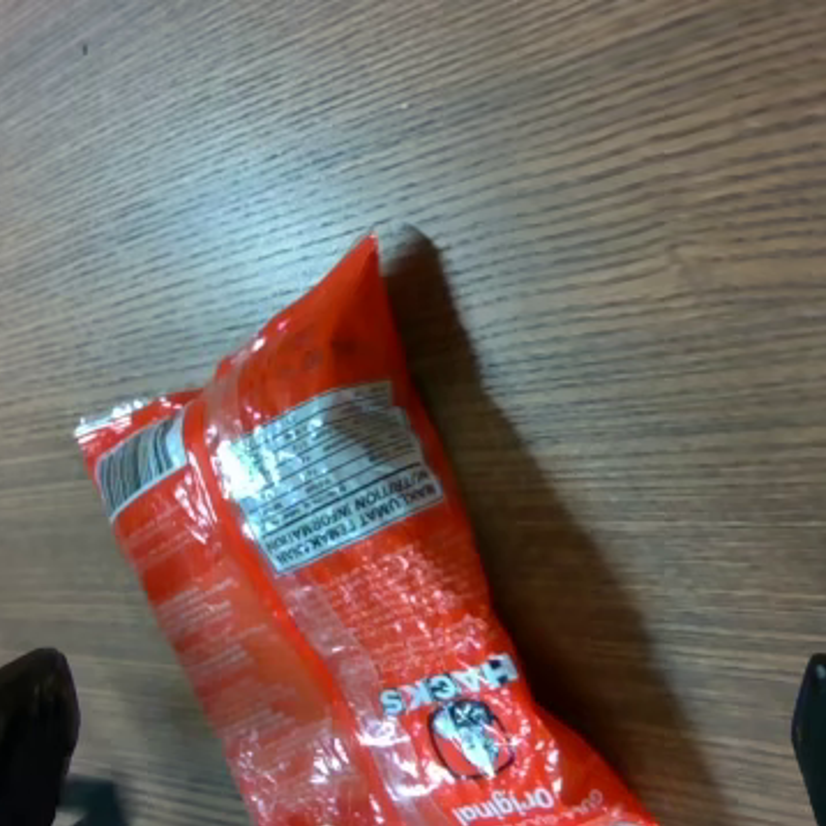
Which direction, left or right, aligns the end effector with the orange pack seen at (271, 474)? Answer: Left.
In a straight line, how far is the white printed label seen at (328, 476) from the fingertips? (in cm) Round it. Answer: Approx. 7 cm.
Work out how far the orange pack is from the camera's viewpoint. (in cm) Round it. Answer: Approx. 16 cm.
